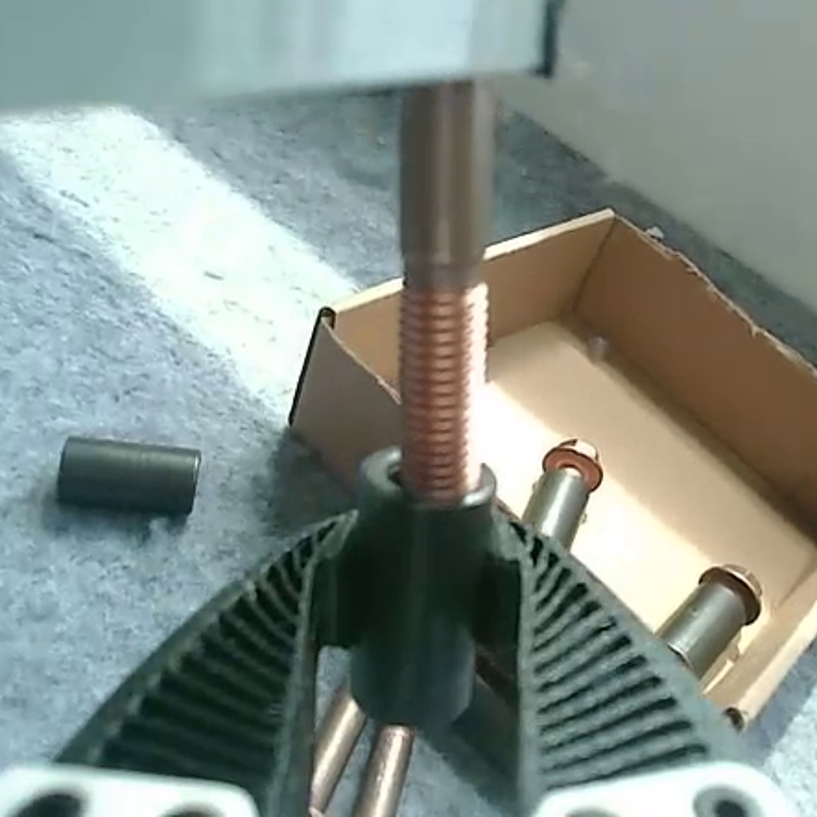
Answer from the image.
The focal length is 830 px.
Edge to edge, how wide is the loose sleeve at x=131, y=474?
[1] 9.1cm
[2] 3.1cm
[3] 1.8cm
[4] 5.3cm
3
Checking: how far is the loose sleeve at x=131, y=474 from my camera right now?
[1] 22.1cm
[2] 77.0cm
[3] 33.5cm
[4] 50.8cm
1
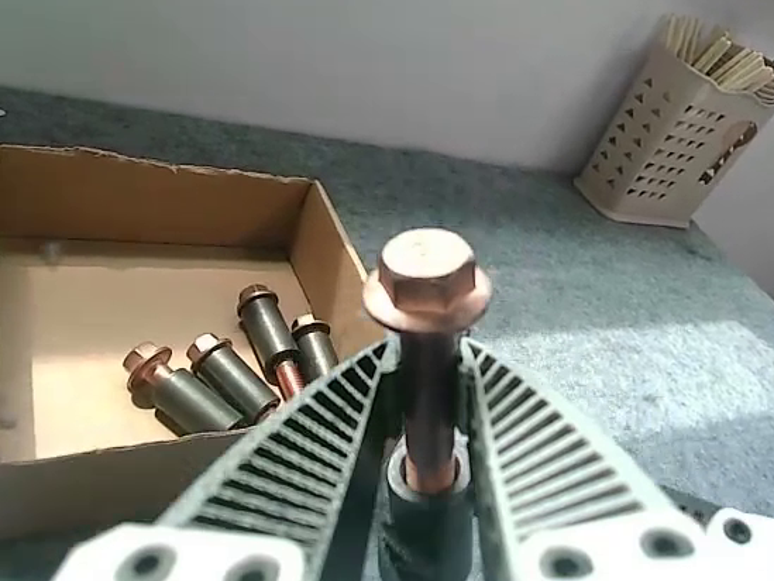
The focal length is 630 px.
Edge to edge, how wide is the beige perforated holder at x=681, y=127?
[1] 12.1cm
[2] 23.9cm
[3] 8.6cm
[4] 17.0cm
1
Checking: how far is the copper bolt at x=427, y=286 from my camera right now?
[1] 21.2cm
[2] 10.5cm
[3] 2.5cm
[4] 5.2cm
2
